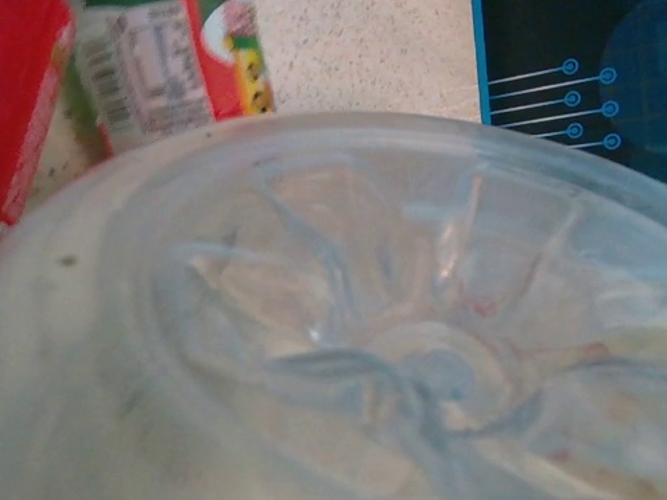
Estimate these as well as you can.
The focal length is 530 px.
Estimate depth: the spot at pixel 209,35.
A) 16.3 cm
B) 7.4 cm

A)

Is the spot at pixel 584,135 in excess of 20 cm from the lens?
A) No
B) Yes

B)

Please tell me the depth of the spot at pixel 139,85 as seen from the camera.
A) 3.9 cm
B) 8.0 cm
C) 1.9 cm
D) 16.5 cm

D)

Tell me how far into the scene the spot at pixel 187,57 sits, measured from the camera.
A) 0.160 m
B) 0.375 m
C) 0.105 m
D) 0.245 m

A)

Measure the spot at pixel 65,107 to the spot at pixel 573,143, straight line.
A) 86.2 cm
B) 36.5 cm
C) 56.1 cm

C)

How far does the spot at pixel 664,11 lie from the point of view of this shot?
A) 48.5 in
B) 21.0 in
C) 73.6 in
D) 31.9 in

B)

